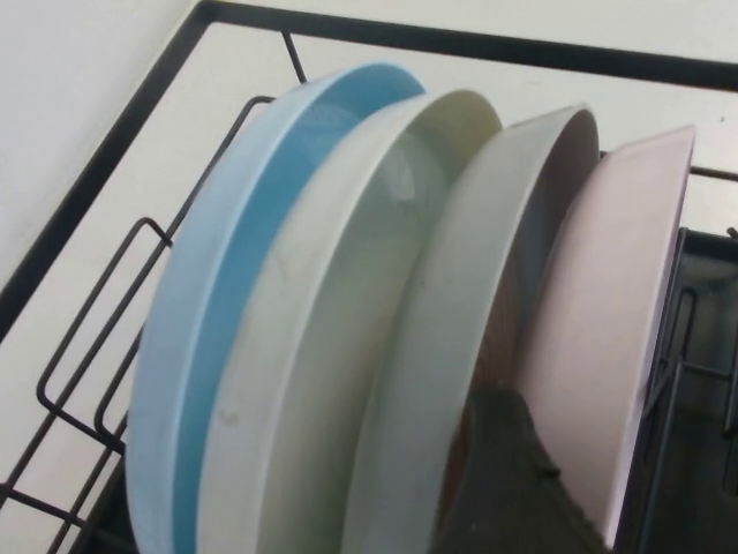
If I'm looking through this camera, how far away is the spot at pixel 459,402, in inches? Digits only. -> 4.4
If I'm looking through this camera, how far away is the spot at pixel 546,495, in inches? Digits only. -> 3.0
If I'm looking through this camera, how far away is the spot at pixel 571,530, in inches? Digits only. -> 2.6
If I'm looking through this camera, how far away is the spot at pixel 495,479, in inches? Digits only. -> 3.1
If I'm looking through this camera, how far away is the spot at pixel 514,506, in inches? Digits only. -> 2.8
